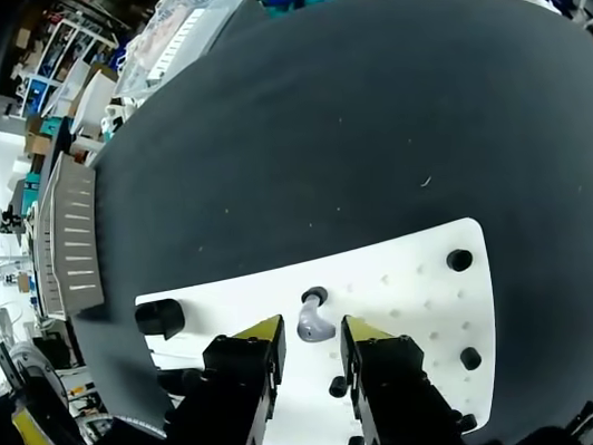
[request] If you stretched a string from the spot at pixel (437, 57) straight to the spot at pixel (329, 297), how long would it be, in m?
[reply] 0.183 m
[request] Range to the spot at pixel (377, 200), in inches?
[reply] 5.1 in
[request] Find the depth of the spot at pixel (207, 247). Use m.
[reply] 0.170 m
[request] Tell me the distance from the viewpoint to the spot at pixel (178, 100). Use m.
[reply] 0.202 m
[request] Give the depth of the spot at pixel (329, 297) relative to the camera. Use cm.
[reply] 12.6 cm
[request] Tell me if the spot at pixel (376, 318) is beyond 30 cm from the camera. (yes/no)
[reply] no
